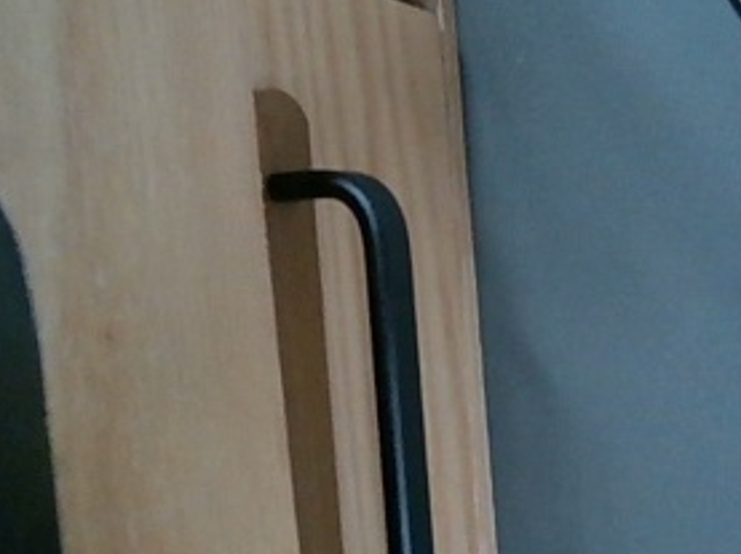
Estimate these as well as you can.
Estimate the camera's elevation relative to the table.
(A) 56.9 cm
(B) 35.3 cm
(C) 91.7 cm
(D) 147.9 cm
(B)
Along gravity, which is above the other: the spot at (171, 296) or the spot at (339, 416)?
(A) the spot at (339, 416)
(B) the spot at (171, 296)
(B)
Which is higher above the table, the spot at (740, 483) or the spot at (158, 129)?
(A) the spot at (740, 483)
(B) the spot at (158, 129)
(B)
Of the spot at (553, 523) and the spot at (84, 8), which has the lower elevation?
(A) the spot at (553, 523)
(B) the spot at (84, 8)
(A)
